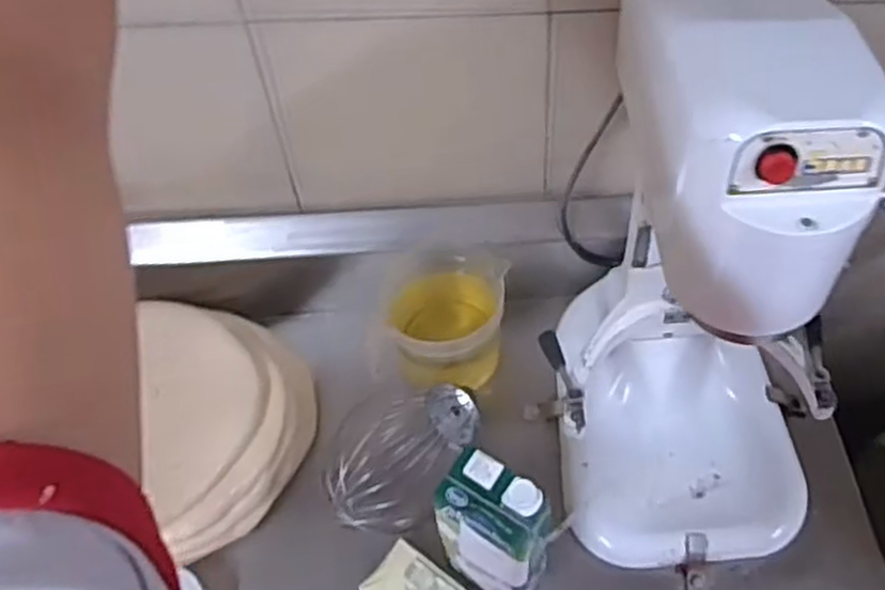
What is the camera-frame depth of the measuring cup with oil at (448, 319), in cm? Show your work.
Edges: (434, 246), (434, 385)
Physical size across the line of sight ~ 16.9 cm
Size in pixels = 385 - 246 = 139 px
Focal length ~ 800 px
Distance = focal length * physical size / size in pixels = 800 * 16.9 / 139 = 97.3 cm
